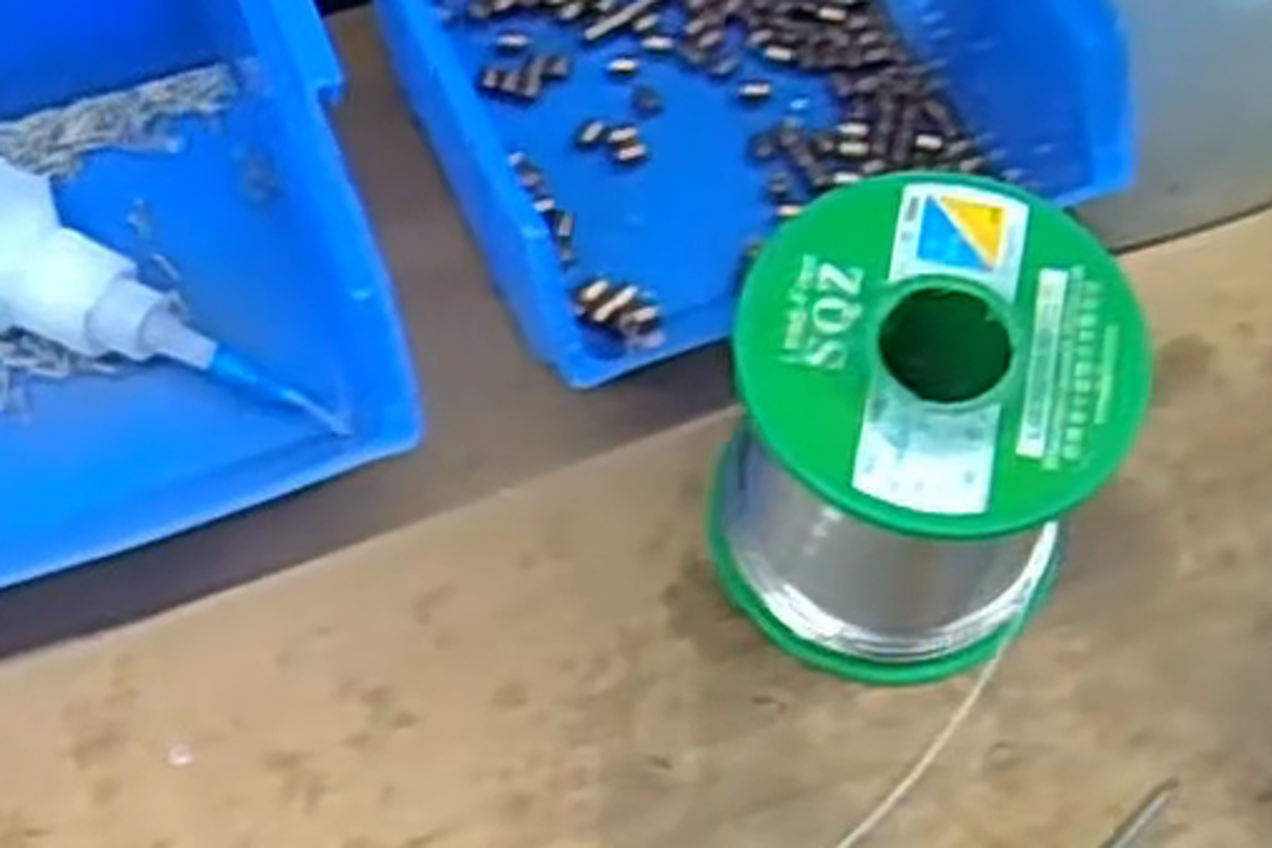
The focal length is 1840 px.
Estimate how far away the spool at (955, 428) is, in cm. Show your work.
Opposite edges: (923, 172), (923, 683)
Actual size: about 9.4 cm
Apparent size = 683 - 172 = 511 px
Depth = focal length * actual size / apparent size = 1840 * 9.4 / 511 = 33.8 cm
